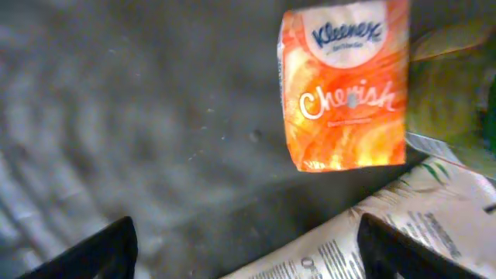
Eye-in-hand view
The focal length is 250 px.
From the wrist cam's point of view, where is the packet located at 343,43 relative to the gripper's aim, horizontally and vertically? Tell me briefly.

It needs 1.6 inches right and 2.5 inches up.

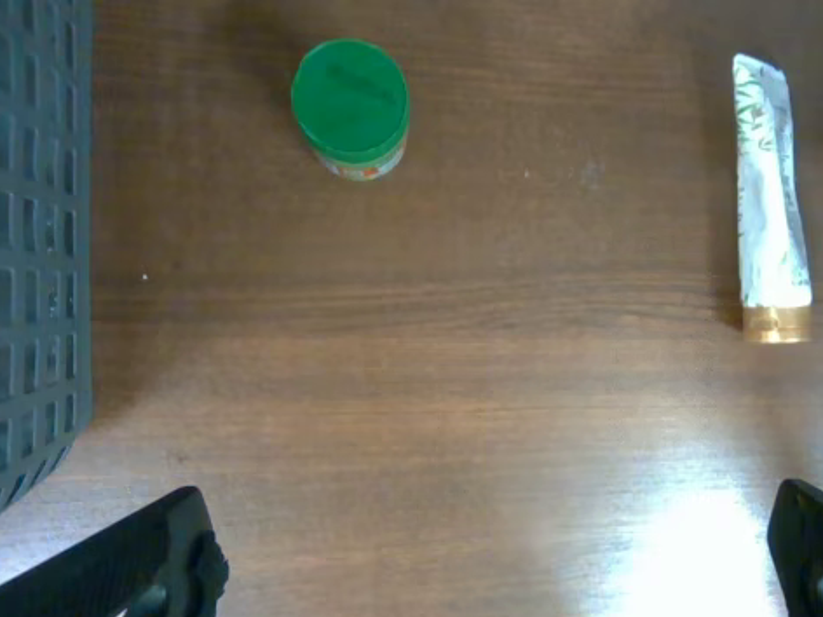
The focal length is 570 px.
From the wrist cam's point of view, where is the green-lidded jar relative to the gripper's aim, horizontally and vertically? Tell me briefly.

It needs 3.3 inches left and 1.9 inches up.

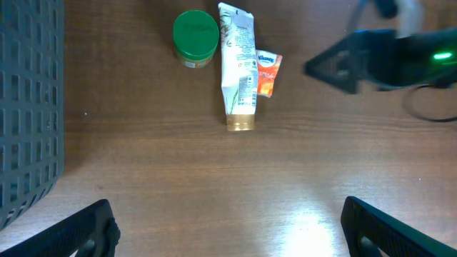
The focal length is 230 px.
From the wrist cam's point of view, where is the green-lidded jar relative to the gripper's aim, horizontally and vertically? Tell me briefly.

It needs 1.9 inches left and 2.2 inches up.

